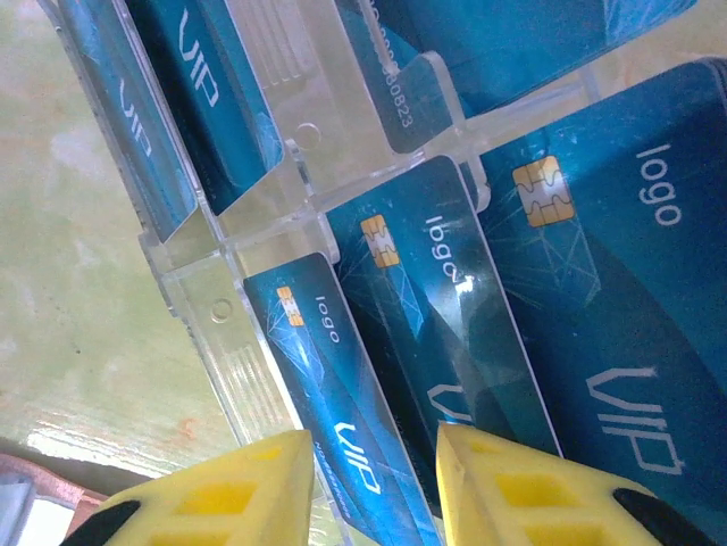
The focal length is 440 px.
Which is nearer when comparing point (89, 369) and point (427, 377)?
point (427, 377)

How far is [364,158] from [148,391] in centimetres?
12.3

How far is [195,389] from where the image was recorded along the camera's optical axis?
16.2 centimetres

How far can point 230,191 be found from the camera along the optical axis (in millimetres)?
114

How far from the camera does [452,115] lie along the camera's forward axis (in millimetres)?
77

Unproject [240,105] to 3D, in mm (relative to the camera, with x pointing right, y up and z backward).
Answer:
(-28, 37, -97)

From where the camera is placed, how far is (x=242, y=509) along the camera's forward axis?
0.221 ft

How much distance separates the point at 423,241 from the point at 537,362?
0.034 metres

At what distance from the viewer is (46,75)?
150 mm

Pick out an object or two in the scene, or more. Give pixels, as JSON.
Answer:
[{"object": "clear rack", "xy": [244, 354]}]

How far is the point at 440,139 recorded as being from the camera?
3.14 inches

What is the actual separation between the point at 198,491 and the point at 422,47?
8.5 cm

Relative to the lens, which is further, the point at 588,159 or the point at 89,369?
the point at 89,369

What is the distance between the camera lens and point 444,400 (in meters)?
0.095

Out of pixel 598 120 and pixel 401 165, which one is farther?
pixel 401 165

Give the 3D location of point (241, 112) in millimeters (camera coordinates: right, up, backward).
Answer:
(-28, 36, -98)

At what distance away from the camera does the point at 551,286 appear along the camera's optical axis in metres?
0.081

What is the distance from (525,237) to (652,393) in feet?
0.111
